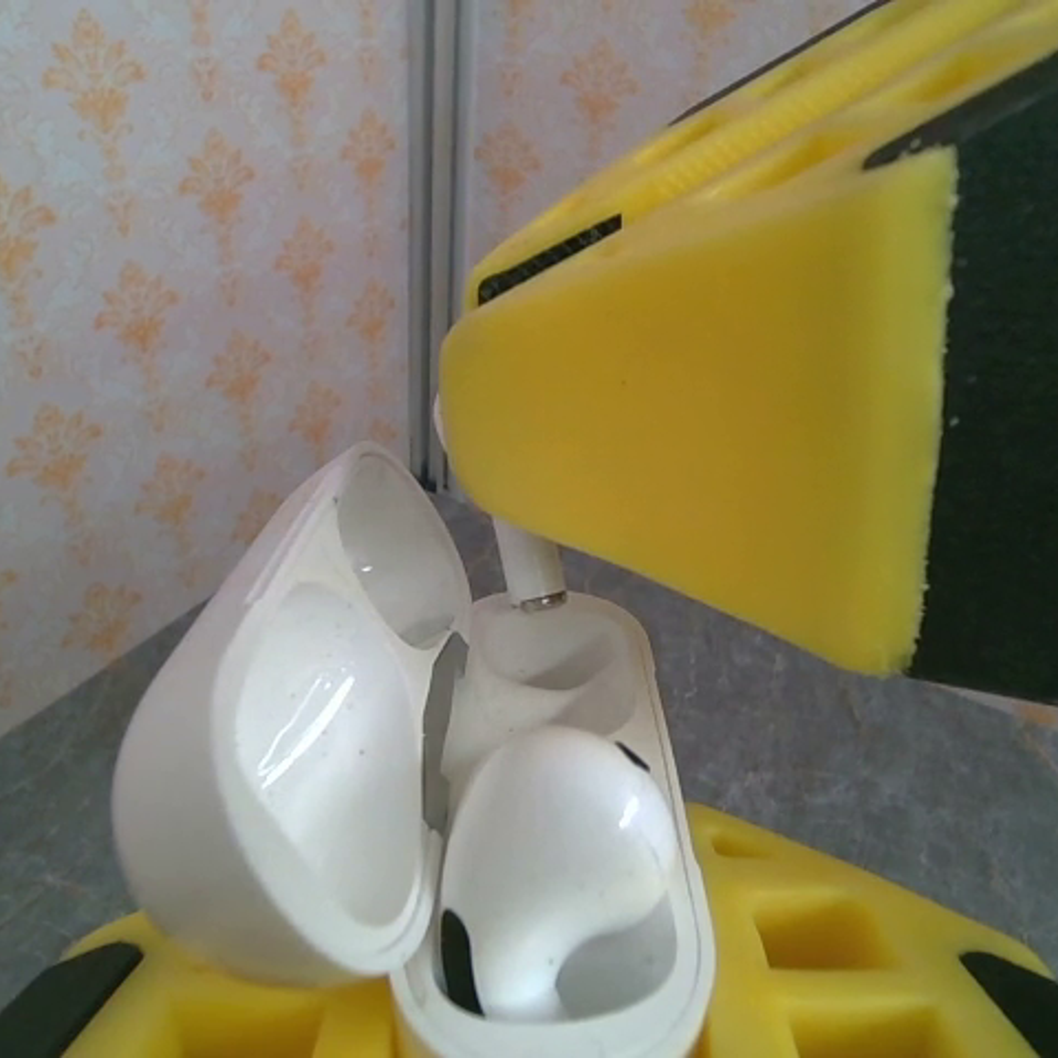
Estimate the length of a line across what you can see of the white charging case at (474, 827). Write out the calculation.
Real size ≈ 4.1 cm
Endpoints: (188, 635), (710, 985)
Size in the image = sqrt((710 - 188)^2 + (985 - 635)^2) = 628 px
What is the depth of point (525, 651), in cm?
8.8
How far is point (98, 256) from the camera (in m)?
0.47
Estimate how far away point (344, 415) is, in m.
0.71
